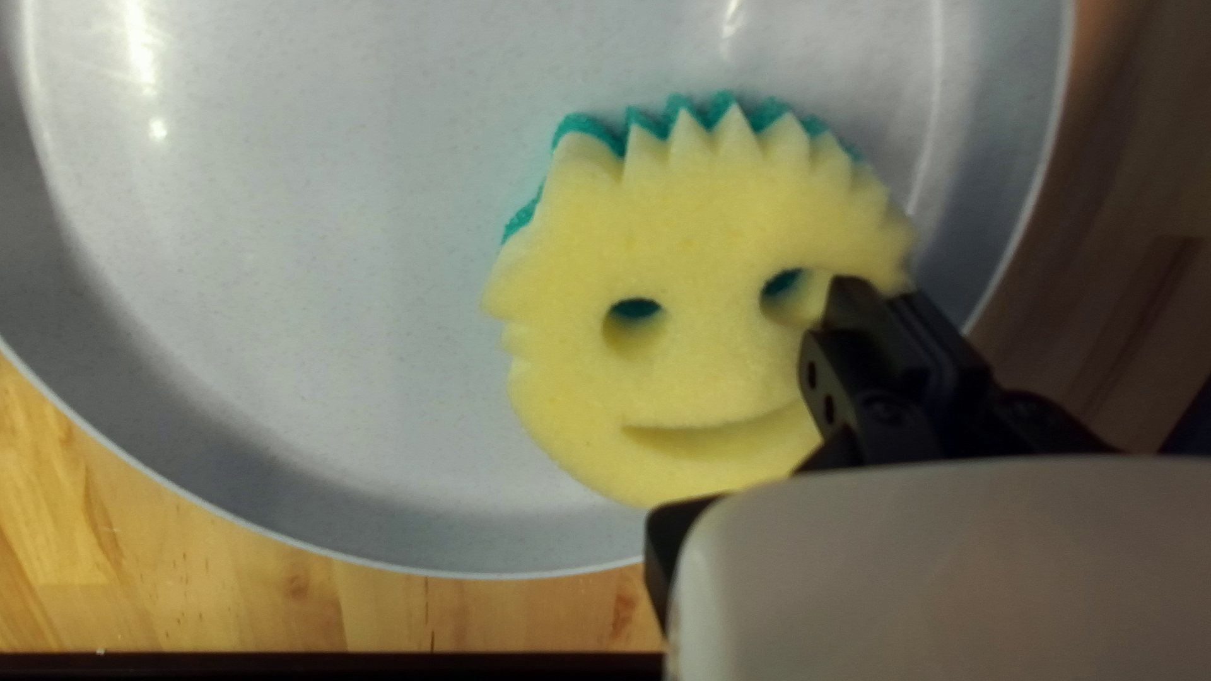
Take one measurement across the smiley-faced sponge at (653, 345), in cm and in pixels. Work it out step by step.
Physical span ≈ 10.0 cm
Opposite edges: (576, 479), (789, 110)
Span in the image = √((789 - 576)² + (479 - 110)²) = 426 px
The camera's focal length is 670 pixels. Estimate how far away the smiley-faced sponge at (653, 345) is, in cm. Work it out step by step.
Distance = focal length · physical span / span in the image = 670 · 10.0 / 426 = 15.7 cm
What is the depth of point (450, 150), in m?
0.164
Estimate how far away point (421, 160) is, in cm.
16.5
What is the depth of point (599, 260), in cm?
14.5
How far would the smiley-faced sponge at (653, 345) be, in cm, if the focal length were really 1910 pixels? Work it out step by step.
Distance = focal length · physical span / span in the image = 1910 · 10.0 / 426 = 44.8 cm
